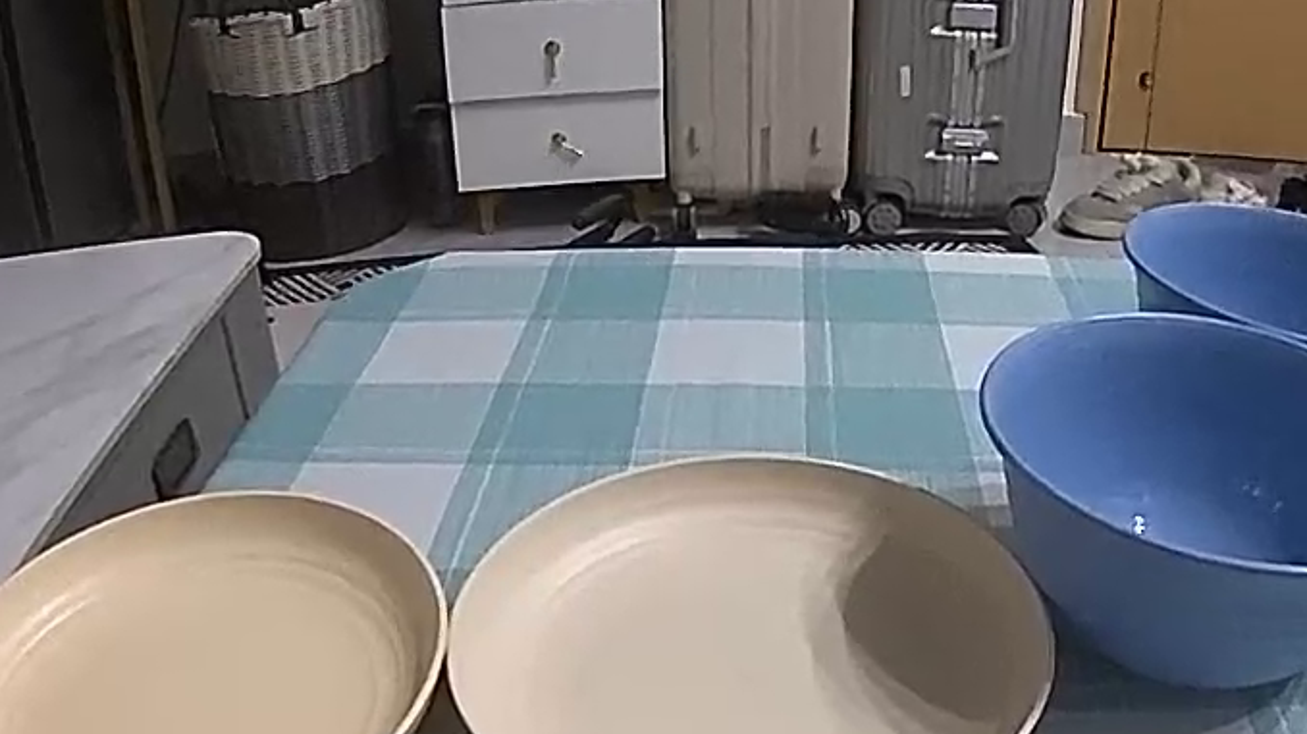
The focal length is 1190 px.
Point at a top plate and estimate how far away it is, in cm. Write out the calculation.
Position in the image: (735, 659)
Edges: (450, 660), (1051, 660)
Size in the image = 1051 - 450 = 601 px
Actual size ≈ 19.4 cm
Distance = focal length × actual size / size in the image = 1190 × 19.4 / 601 = 38.4 cm
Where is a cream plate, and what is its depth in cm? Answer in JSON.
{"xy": [199, 679], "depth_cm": 38.5}
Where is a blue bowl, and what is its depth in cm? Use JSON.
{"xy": [1217, 496], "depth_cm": 44.8}
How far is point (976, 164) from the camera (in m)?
1.86
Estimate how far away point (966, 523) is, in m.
0.43
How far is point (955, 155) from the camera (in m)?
1.85
